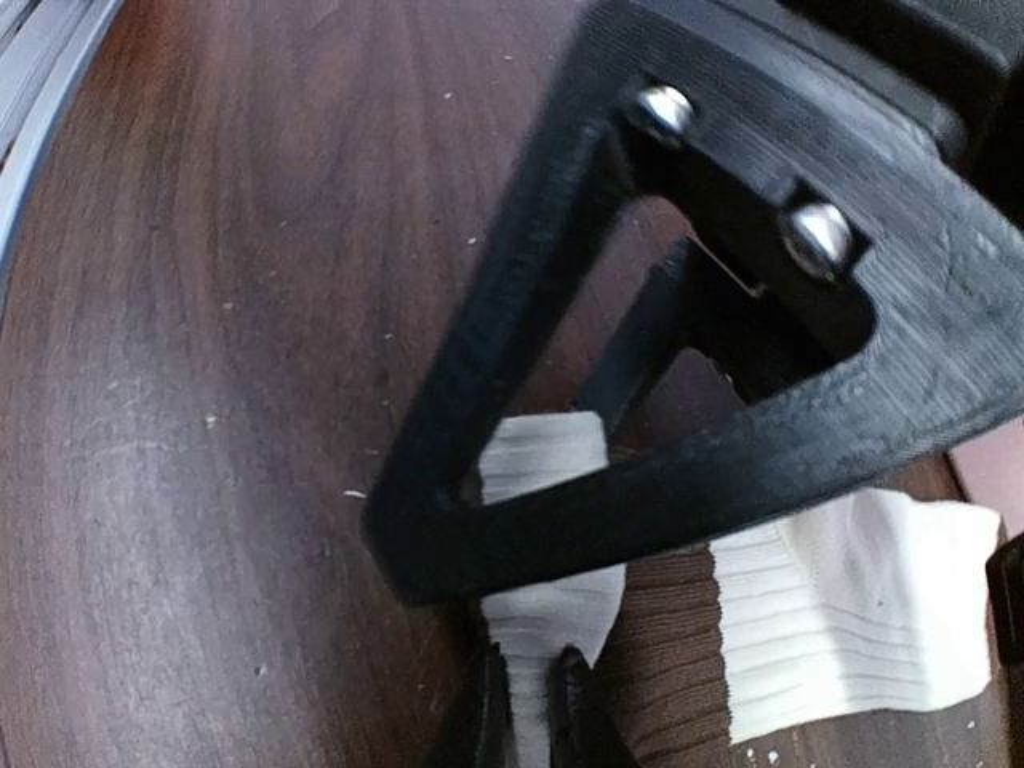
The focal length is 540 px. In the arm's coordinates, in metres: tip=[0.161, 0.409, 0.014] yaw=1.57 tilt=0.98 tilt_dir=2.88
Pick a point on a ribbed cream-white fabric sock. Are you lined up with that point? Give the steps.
Ribbed cream-white fabric sock: pixel (535, 452)
Spot straight below the gripper: (528, 671)
Error right in the image ≈ -0.002 m
Error up in the image ≈ 0.040 m
Image right, in the arm's axes = (cos(yaw), sin(yaw)) = (cos(1.57), sin(1.57)) = (0.001, 1.000)
Image up, in the arm's axes = (-sin(yaw), cos(yaw)) = (-1.000, 0.001)
Move = error right × image right + error up × image up = -0.002 × (0.001, 1.000) + 0.040 × (-1.000, 0.001) = (-0.040, -0.002) m
Goal = tip + move = (0.161, 0.409) + (-0.040, -0.002) = (0.121, 0.407) m
Length of the move = √((-0.040)² + (-0.002)²) = 0.040 m
Lined up (within 0.02 m)? 0.040 ≥ 0.02, so no
